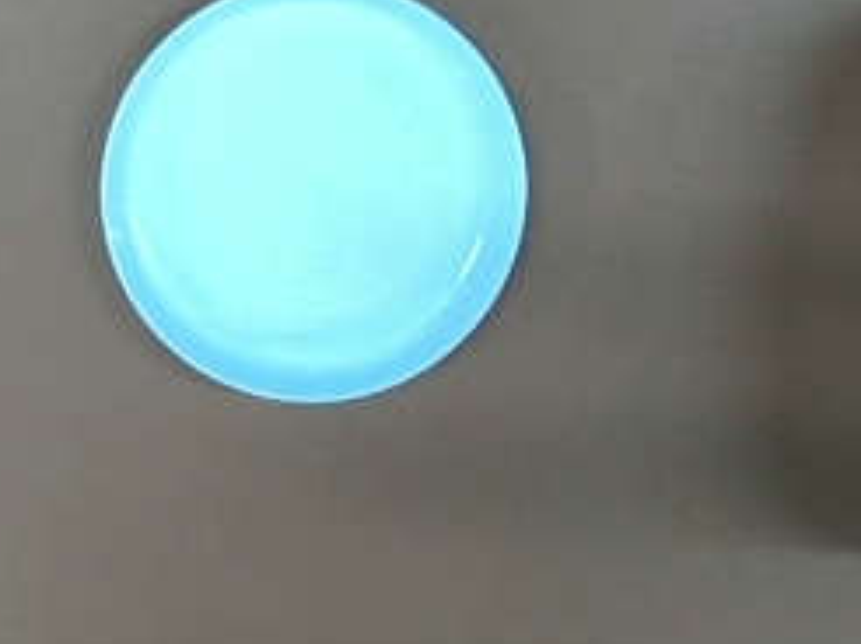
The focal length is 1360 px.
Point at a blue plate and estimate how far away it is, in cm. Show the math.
Location: (313, 176)
Edges: (103, 189), (526, 189)
Size in pixels = 526 - 103 = 423 px
Physical size ≈ 18.6 cm
Depth = focal length × physical size / size in pixels = 1360 × 18.6 / 423 = 59.8 cm
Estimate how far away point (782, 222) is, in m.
0.62
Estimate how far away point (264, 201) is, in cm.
60.6
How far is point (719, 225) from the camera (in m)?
0.62
